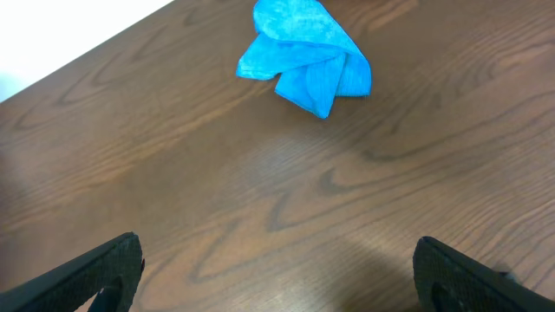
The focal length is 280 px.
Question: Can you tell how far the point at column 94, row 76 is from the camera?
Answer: ~60.6 centimetres

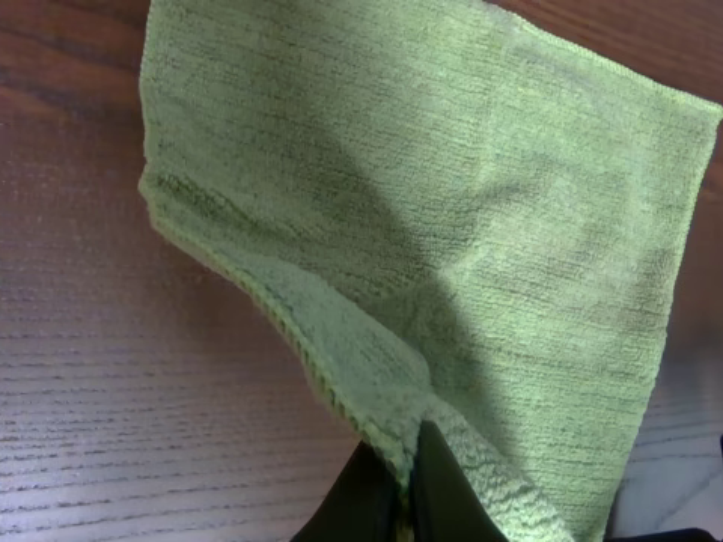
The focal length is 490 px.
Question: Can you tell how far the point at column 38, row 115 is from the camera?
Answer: ~17.1 centimetres

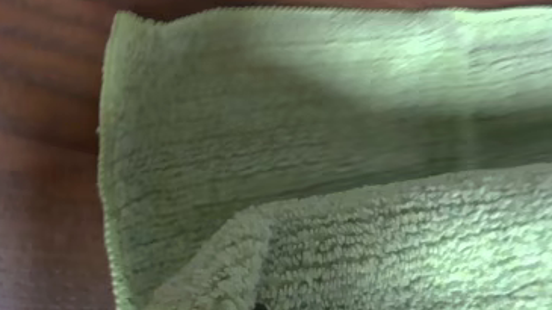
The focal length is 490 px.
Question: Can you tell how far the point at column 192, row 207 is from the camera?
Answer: ~15.5 centimetres

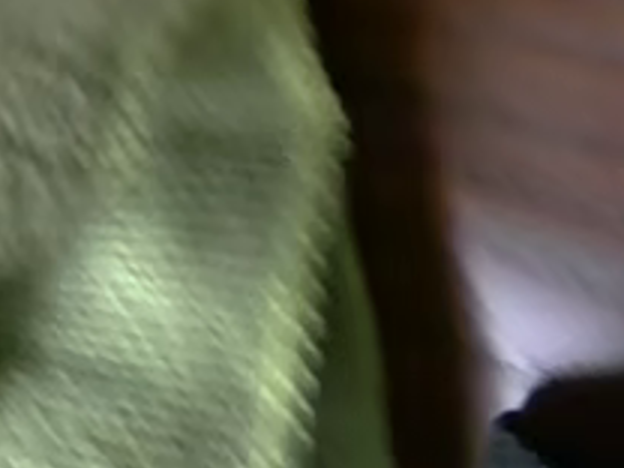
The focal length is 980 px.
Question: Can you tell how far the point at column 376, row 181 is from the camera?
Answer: ~10.3 centimetres

